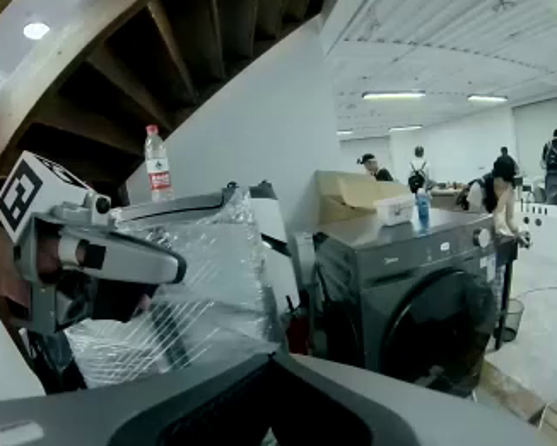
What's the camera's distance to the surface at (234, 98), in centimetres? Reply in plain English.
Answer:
Relative to the camera, the surface at (234, 98) sits at a depth of 196.8 centimetres.
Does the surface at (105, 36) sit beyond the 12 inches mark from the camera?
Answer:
Yes
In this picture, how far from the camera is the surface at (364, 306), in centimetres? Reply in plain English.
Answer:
The surface at (364, 306) lies at roughly 75.5 centimetres from the camera.
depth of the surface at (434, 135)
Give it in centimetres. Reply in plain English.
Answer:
Looking through the camera, the surface at (434, 135) is about 560.5 centimetres away.
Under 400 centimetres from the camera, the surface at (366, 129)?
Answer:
No
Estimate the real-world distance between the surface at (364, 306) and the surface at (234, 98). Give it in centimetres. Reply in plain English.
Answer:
The distance from the surface at (364, 306) to the surface at (234, 98) is 186.6 centimetres.
